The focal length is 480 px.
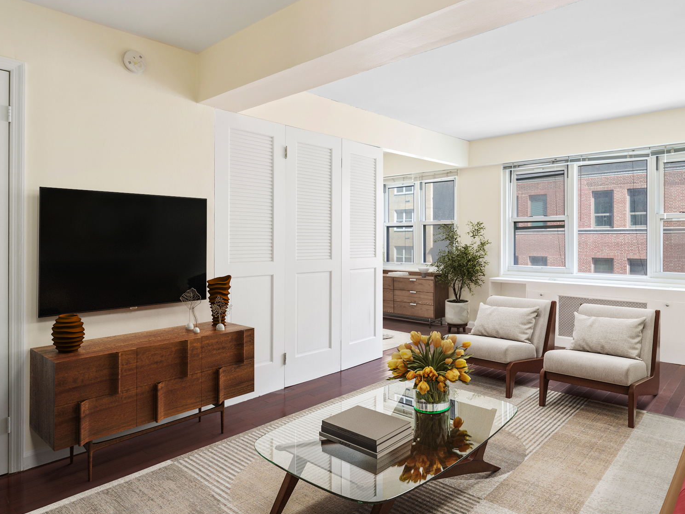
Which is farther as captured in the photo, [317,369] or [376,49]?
[317,369]

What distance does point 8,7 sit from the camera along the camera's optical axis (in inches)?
110

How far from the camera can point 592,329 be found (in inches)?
151

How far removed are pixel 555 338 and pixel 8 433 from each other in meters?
4.66

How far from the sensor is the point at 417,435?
2.31 m

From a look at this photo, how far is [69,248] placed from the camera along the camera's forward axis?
302cm

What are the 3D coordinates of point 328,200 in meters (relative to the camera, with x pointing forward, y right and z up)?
(4.61, -0.11, 0.55)

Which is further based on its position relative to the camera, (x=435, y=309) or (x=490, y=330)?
(x=435, y=309)

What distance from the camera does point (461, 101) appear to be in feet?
14.9

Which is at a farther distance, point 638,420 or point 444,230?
point 444,230

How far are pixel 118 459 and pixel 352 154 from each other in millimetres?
3191

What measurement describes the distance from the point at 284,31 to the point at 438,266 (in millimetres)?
4328

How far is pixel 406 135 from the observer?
550 cm

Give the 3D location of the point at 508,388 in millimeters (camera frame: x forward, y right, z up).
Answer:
(3824, 1341, -1039)

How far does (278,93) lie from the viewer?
11.0ft

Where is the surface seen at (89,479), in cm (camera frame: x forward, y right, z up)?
(278, -135, -119)

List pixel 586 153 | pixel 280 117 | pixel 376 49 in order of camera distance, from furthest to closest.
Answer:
pixel 586 153
pixel 280 117
pixel 376 49

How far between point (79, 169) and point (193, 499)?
2.03 meters

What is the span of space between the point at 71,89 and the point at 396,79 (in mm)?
2359

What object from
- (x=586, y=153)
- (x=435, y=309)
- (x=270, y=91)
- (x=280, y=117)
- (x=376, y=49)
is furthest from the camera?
(x=435, y=309)

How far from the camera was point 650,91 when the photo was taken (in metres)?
4.10

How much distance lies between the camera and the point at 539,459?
111 inches

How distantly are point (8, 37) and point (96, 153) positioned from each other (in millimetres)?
744
